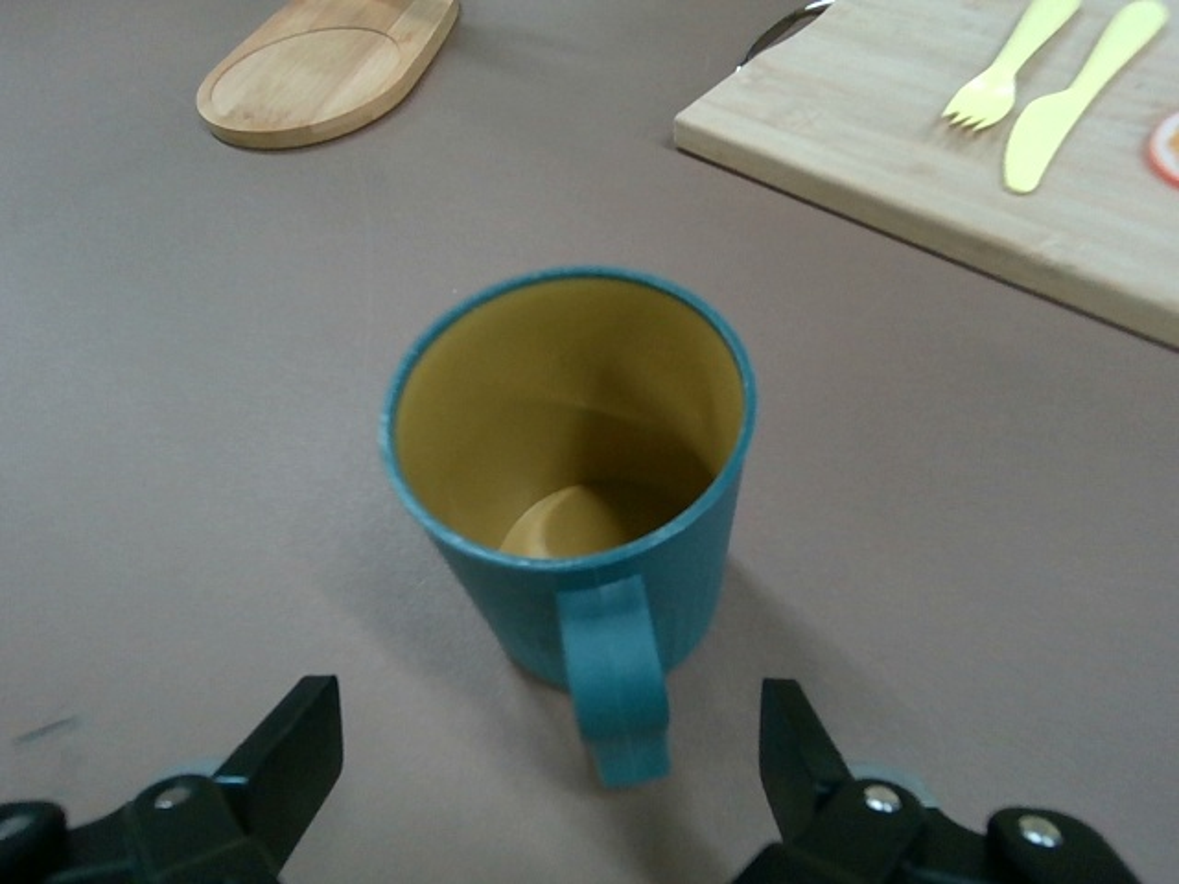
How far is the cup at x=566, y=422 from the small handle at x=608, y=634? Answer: 3.8 inches
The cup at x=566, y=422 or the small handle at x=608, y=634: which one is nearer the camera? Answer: the small handle
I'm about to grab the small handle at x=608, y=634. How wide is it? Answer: 0.7 inches
